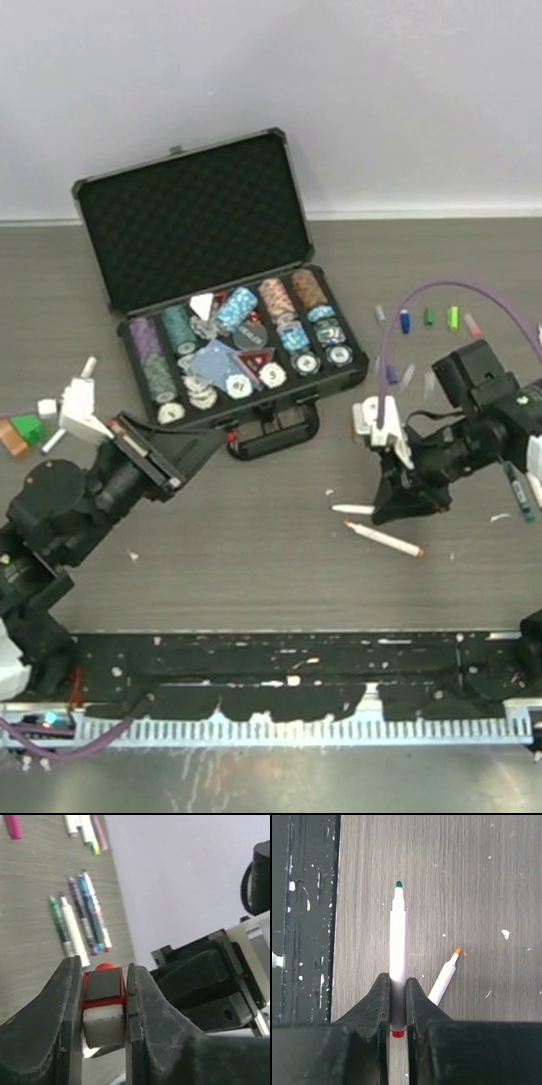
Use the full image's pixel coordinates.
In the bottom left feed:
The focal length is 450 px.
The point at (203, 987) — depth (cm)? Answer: 31.9cm
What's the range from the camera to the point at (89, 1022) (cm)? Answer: 11.5cm
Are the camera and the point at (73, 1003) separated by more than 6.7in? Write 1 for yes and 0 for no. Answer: 0
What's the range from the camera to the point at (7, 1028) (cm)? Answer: 8.9cm
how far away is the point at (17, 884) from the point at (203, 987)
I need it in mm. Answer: 292mm
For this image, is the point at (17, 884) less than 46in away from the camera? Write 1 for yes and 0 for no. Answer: 1
